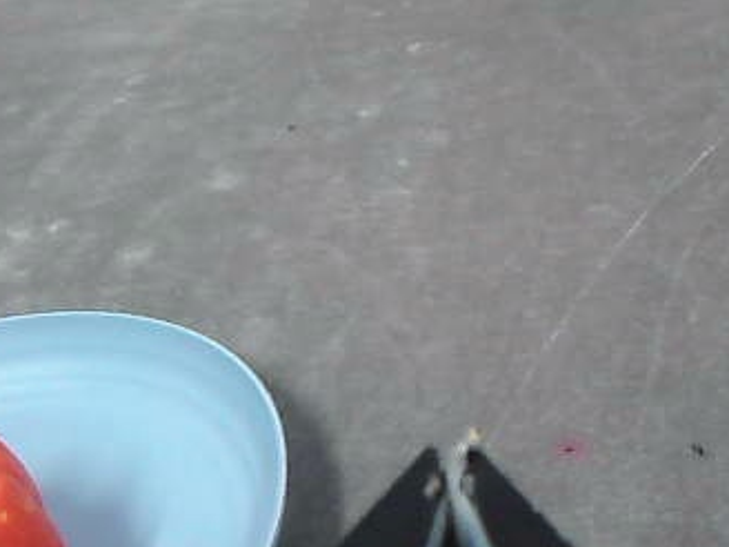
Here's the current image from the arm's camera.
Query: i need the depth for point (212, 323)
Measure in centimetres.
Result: Approx. 37.7 cm
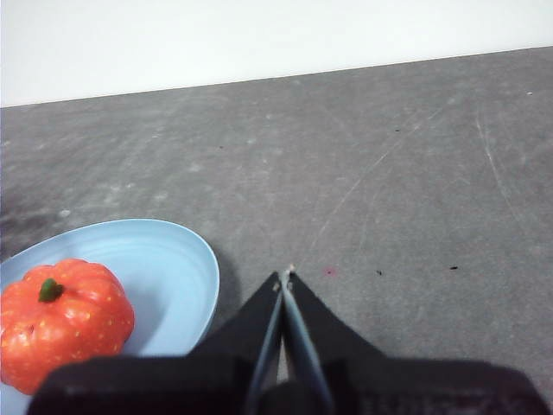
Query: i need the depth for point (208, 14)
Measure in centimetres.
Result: Approx. 67.9 cm
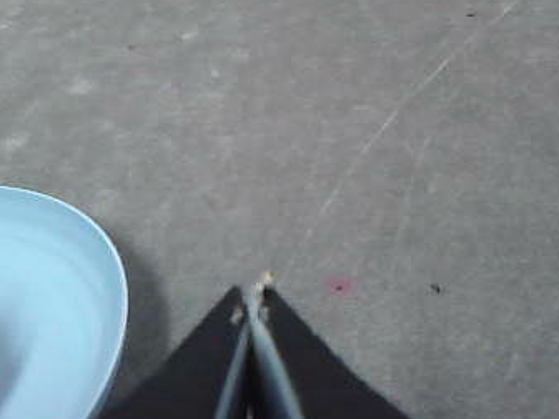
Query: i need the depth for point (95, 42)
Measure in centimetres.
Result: Approx. 50.7 cm
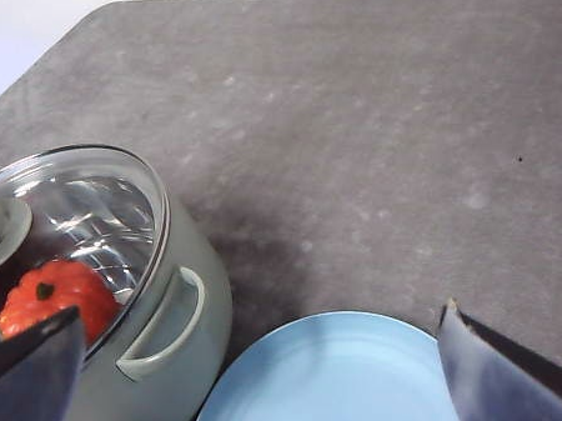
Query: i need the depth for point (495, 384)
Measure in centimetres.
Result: Approx. 10.6 cm
